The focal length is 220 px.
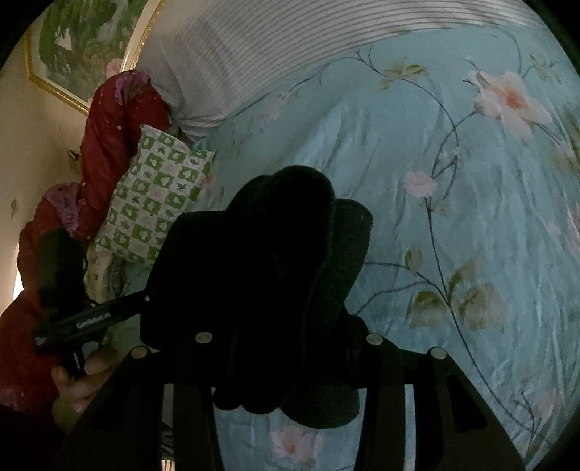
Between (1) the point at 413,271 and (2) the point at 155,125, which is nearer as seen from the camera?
(1) the point at 413,271

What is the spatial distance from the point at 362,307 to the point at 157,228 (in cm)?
49.1

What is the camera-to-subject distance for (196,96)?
1.452 feet

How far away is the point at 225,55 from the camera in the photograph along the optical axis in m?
0.32

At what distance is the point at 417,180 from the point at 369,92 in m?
0.15

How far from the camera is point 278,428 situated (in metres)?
0.18

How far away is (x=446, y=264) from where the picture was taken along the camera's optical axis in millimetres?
146

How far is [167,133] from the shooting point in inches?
20.96

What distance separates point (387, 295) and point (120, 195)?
1.924ft

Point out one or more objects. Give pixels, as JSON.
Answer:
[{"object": "pants", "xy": [283, 261]}]

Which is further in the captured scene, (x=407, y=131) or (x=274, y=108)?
(x=274, y=108)

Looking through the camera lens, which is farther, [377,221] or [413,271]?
[377,221]

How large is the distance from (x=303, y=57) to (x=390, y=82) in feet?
0.59

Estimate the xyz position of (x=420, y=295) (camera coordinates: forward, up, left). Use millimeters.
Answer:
(154, -44, -107)

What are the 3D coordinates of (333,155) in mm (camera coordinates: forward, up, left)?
(262, 106, -58)

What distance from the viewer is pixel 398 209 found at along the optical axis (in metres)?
0.19

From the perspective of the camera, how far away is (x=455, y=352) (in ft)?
0.38

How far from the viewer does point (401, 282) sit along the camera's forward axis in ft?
0.55
